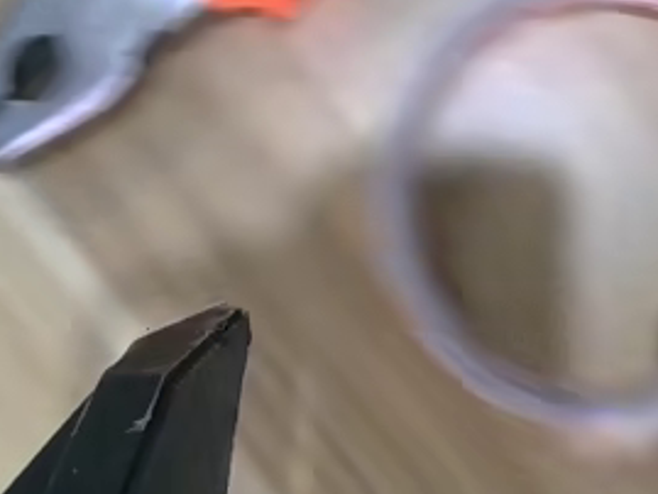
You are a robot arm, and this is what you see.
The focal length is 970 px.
Pixel [532, 431] sits 19 centimetres from the camera.
Along the camera's viewing axis, pixel [94, 443] is 9 centimetres out.
The distance between the lens and pixel [373, 468] is 19 centimetres.
From the lens, pixel [571, 255] is about 18 centimetres away.
As far as I can tell, pixel [218, 272] is 19 centimetres from the camera.
The distance between the lens and pixel [419, 135] is 19 centimetres.
Pixel [424, 52] sits 19 centimetres from the camera.
